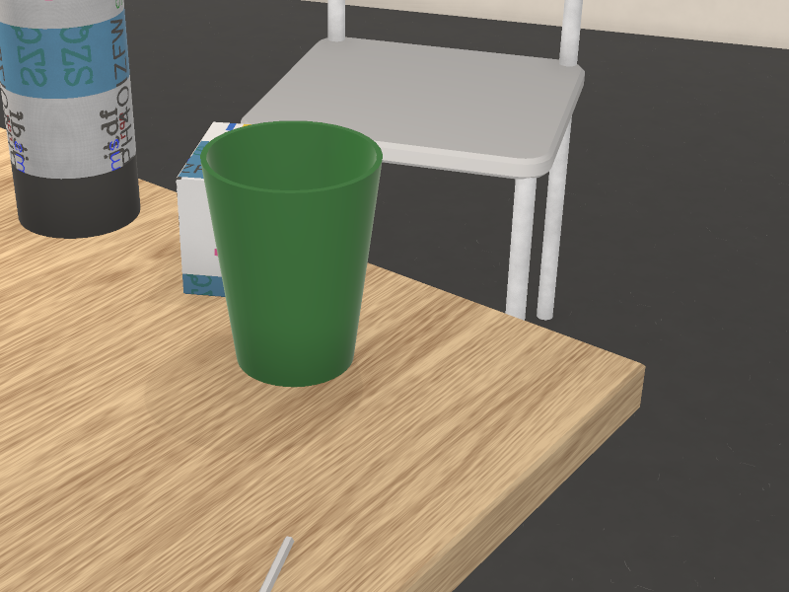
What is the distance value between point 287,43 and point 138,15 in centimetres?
49.4

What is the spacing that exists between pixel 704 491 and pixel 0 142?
123.3 cm

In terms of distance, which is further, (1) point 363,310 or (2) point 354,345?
(1) point 363,310

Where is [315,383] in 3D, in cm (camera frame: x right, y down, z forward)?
(-4.0, 4.4, 65.5)

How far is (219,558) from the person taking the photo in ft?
1.773

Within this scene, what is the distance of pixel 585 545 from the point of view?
5.689 ft

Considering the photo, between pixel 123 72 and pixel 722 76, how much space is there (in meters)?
2.814

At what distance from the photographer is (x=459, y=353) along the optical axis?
0.685m

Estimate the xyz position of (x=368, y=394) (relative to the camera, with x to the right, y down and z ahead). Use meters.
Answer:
(-0.013, 0.049, 0.650)

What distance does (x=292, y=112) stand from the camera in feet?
5.997

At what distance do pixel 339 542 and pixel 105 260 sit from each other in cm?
29.0

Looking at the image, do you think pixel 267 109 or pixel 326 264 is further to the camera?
pixel 267 109

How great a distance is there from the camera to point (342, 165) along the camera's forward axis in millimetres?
661

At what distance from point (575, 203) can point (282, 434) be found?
2.107 metres

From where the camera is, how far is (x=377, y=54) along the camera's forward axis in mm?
2053

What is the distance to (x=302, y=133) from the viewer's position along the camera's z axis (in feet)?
2.172

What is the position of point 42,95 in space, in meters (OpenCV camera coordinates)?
(-0.202, -0.116, 0.745)

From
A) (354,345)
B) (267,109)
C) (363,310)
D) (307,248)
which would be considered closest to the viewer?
(307,248)

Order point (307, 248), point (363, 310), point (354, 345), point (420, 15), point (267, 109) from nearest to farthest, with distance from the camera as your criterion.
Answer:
point (307, 248) → point (354, 345) → point (363, 310) → point (267, 109) → point (420, 15)

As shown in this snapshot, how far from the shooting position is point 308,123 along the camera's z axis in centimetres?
66.0

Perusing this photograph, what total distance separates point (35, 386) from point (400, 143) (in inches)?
44.69

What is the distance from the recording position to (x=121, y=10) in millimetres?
756
